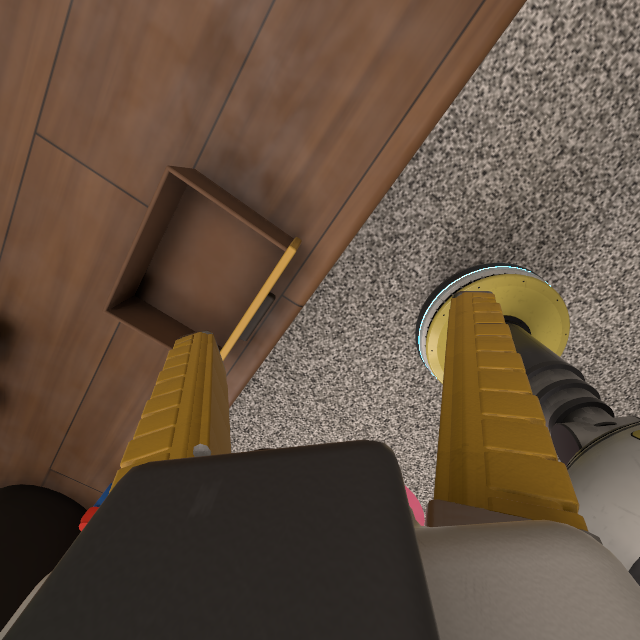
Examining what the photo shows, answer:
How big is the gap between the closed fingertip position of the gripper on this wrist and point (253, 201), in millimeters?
211

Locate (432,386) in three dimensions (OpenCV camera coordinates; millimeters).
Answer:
(501, 296, 1408)

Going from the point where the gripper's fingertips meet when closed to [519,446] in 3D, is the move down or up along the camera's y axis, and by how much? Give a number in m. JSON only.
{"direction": "down", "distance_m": 0.019}

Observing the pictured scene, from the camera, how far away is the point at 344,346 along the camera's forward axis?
4.419 feet

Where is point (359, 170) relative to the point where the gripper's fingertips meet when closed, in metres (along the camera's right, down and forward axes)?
(0.032, -0.152, 0.136)

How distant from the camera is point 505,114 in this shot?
1.002m

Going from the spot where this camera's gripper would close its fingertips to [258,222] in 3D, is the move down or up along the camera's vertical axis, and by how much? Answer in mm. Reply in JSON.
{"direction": "up", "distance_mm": 98}

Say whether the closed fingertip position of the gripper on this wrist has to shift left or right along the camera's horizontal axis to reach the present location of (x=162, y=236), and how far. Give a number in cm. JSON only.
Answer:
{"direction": "left", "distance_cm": 17.0}

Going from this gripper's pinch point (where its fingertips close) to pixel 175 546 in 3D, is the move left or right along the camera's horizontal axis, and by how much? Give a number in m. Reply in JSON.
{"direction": "left", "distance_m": 0.018}

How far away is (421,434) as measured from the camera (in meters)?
1.516

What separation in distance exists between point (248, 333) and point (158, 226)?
135 millimetres

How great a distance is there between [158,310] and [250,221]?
0.168 meters

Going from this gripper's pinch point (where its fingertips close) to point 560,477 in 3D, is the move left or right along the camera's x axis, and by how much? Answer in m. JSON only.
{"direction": "right", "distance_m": 0.039}

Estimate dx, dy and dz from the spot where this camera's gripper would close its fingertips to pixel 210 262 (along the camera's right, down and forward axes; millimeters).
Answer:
(-124, -70, 171)

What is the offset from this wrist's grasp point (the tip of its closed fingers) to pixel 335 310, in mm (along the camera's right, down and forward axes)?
(57, -47, 1115)

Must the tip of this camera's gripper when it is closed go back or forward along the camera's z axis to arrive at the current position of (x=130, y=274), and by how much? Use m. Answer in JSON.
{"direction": "forward", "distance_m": 0.145}

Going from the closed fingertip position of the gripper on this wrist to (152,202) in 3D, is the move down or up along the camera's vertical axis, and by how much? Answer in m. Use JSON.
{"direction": "up", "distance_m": 0.109}

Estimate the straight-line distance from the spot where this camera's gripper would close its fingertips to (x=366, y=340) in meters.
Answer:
1.181

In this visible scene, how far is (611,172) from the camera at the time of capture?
41.47 inches

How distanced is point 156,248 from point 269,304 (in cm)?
13.9
